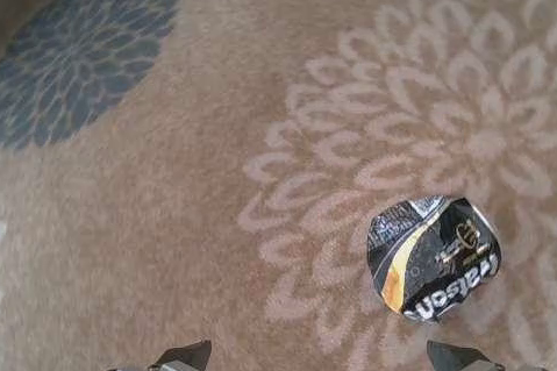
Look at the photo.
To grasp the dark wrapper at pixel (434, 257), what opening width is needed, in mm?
94 millimetres

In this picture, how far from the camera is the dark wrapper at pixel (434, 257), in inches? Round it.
13 inches

